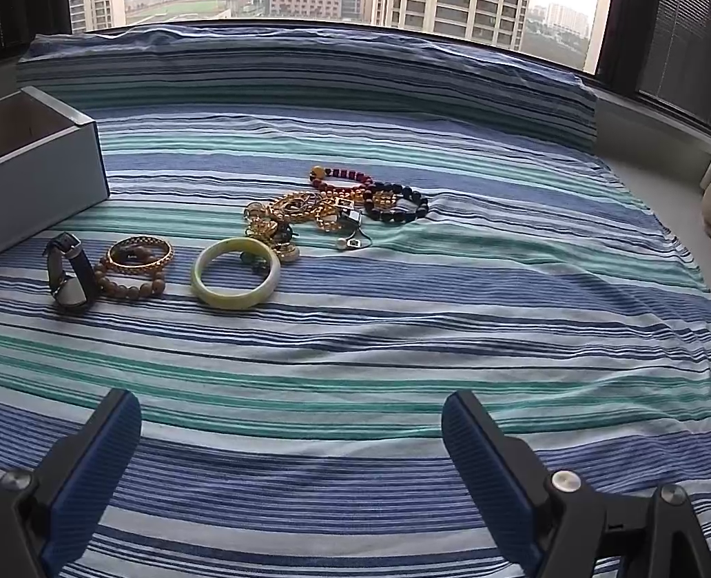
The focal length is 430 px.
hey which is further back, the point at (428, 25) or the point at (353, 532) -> point at (428, 25)
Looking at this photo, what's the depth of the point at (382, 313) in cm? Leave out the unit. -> 34.3
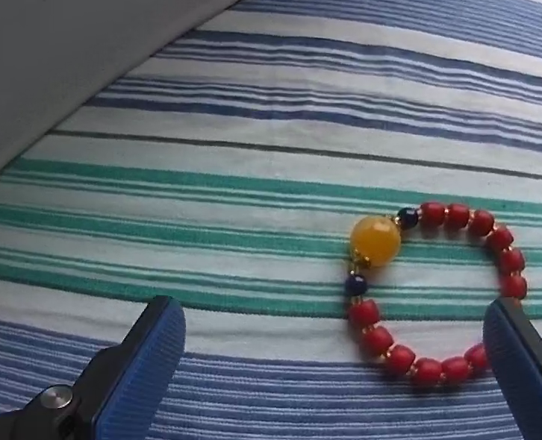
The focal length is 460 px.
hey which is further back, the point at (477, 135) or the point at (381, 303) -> point at (477, 135)
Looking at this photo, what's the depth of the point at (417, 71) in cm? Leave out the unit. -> 18.5
